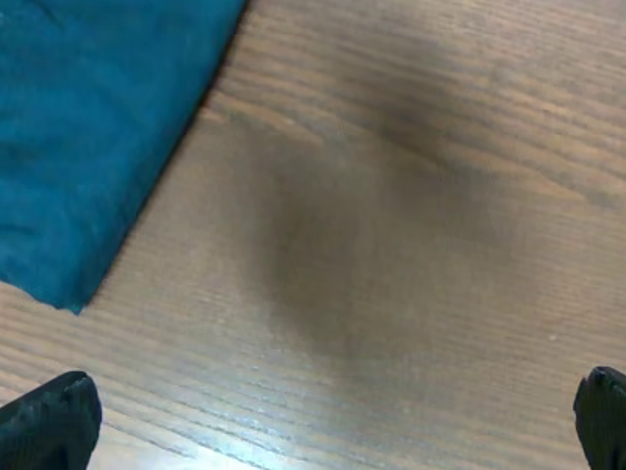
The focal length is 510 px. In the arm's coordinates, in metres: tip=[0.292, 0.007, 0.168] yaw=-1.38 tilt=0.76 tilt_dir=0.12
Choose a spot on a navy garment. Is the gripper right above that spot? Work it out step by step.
Navy garment: at (32, 44)
Spot straight below the gripper: (312, 382)
Error right in the image ≈ -0.152 m
Error up in the image ≈ 0.166 m
Image right, in the arm's axes = (cos(yaw), sin(yaw)) = (cos(-1.38), sin(-1.38)) = (0.190, -0.982)
Image up, in the arm's axes = (-sin(yaw), cos(yaw)) = (0.982, 0.190)
Move = error right × image right + error up × image up = -0.152 × (0.190, -0.982) + 0.166 × (0.982, 0.190) = (0.134, 0.181) m
New position = tip + move = (0.292, 0.007) + (0.134, 0.181) = (0.426, 0.188) m
Length of the move = √(0.134² + 0.181²) = 0.225 m
Lined up (within 0.02 m)? 0.225 ≥ 0.02, so no
